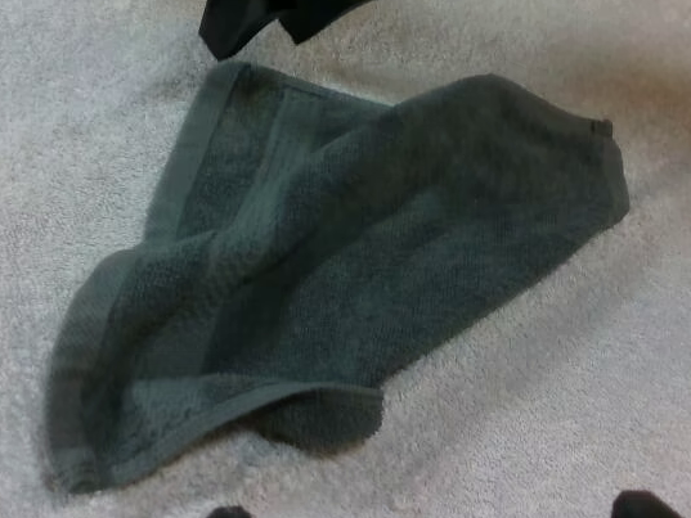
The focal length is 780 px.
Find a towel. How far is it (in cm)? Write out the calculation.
Position in the image: (345, 284)
Endpoints: (78, 290), (629, 198)
Size in the image = sqrt((629 - 78)^2 + (290 - 198)^2) = 559 px
Actual size ≈ 30.0 cm
Distance = focal length * actual size / size in the image = 780 * 30.0 / 559 = 41.9 cm
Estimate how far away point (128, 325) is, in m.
0.336
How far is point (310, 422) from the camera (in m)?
0.341
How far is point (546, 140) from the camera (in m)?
0.464
